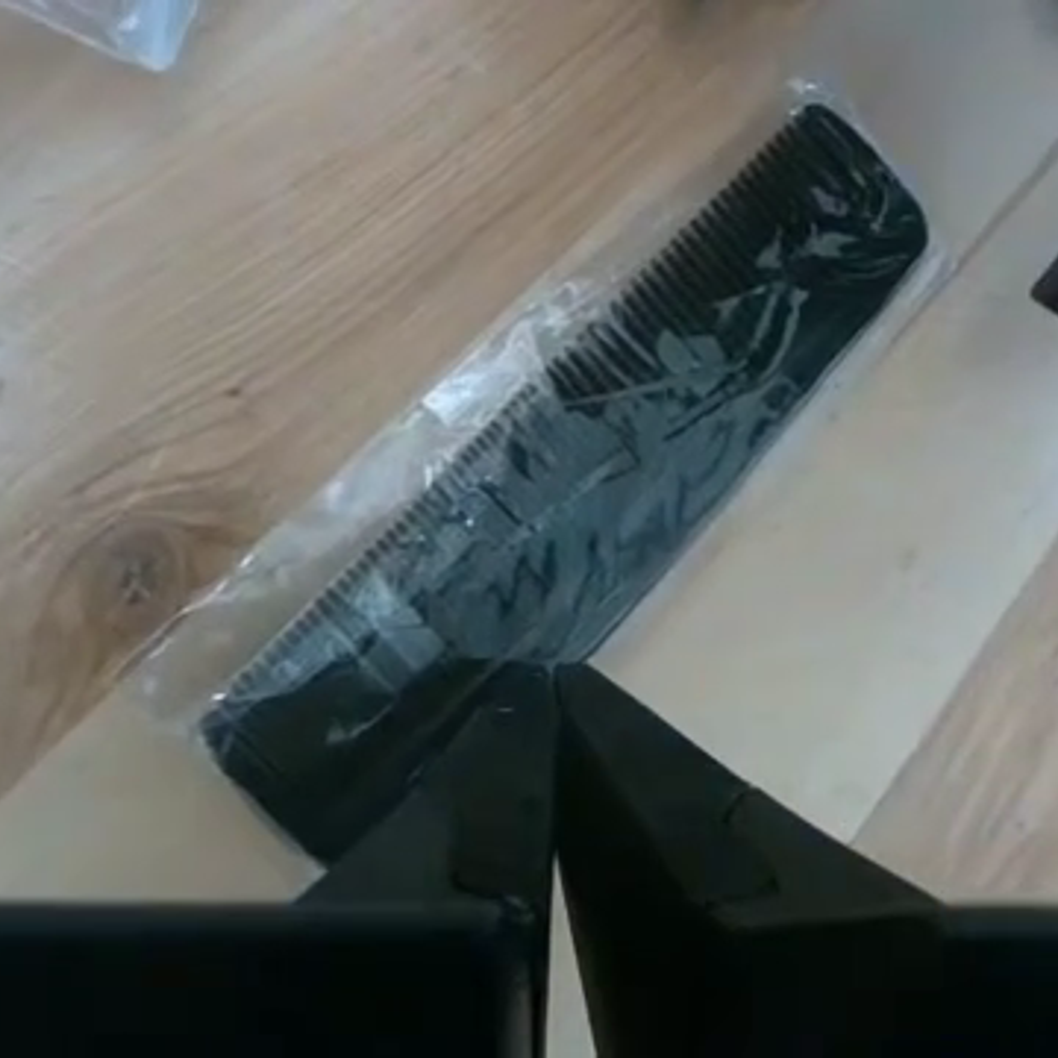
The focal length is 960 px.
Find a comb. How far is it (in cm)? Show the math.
Position in the image: (551, 524)
Opposite edges: (500, 412), (664, 573)
Size in pixels = √((664 - 500)² + (573 - 412)²) = 230 px
Real size ≈ 3.0 cm
Depth = focal length × real size / size in pixels = 960 × 3.0 / 230 = 12.5 cm
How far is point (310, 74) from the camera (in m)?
0.113
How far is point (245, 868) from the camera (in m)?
0.104
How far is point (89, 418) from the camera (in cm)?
10.1
